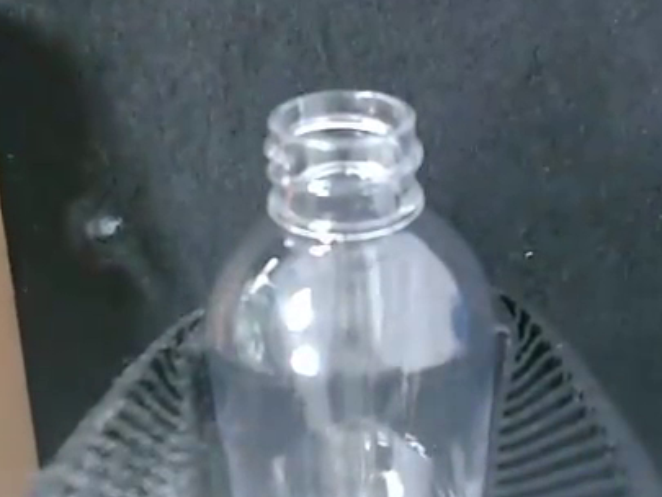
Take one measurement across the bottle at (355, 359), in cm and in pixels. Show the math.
Actual span: about 4.4 cm
Opposite edges: (211, 359), (496, 359)
Apparent span = 496 - 211 = 285 px
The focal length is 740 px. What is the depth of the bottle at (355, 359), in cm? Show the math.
Distance = focal length * actual span / apparent span = 740 * 4.4 / 285 = 11.4 cm
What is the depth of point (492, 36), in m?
0.18
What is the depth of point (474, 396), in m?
0.11
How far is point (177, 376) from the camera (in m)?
0.11
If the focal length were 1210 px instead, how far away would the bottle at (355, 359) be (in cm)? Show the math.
Distance = focal length * actual span / apparent span = 1210 * 4.4 / 285 = 18.7 cm
